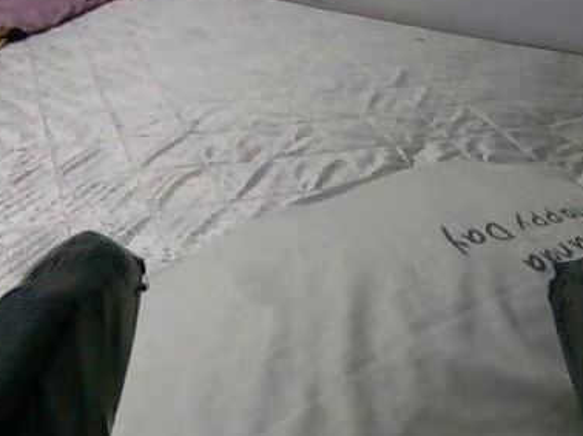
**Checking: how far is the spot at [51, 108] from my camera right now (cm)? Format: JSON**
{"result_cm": 96.2}

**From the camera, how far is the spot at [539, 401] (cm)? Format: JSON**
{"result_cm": 37.5}

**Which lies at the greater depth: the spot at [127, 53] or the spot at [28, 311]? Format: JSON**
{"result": "spot at [127, 53]"}

